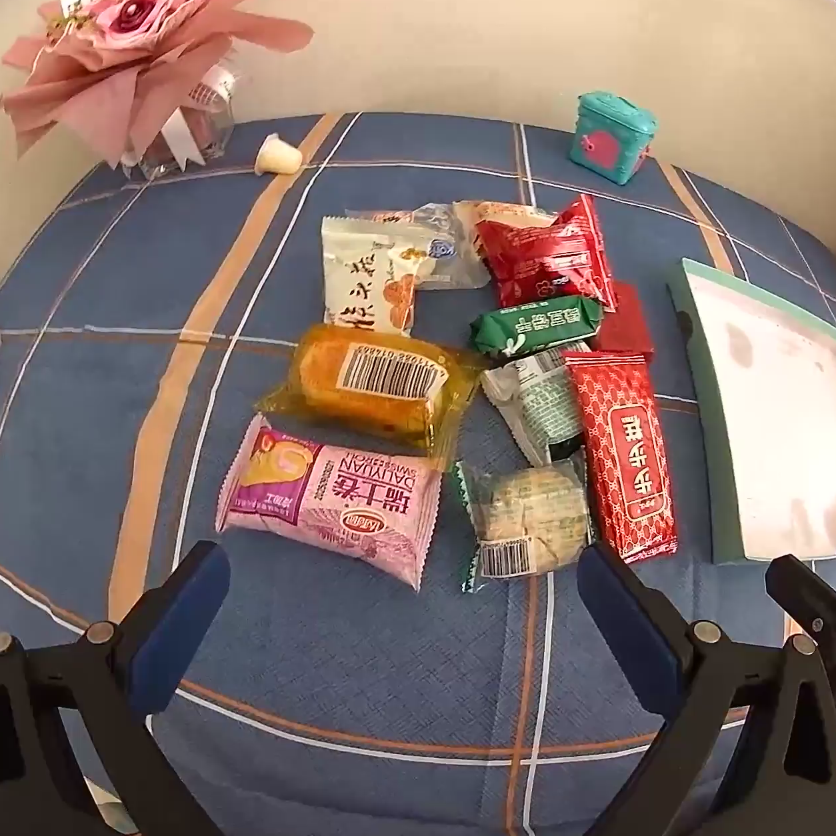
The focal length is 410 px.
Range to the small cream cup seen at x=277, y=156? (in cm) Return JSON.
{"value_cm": 31.4}

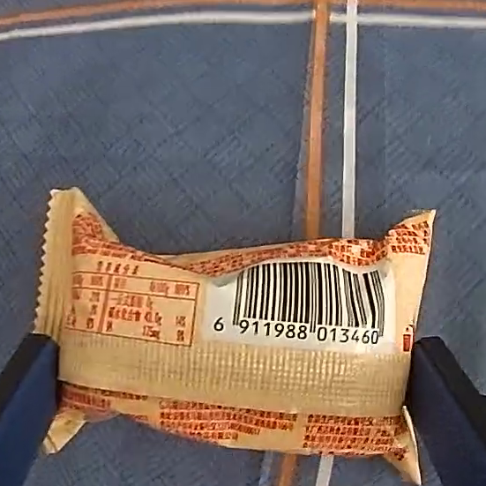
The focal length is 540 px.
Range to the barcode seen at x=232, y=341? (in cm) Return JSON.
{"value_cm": 10.6}

